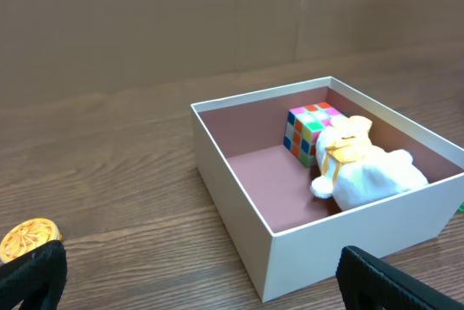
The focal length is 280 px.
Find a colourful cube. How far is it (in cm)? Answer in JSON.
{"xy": [308, 120], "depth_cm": 33.7}
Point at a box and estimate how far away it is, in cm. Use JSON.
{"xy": [291, 231], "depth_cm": 17.5}
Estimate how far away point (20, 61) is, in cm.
49.6
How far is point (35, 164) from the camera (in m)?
0.394
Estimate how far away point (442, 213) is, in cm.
23.1
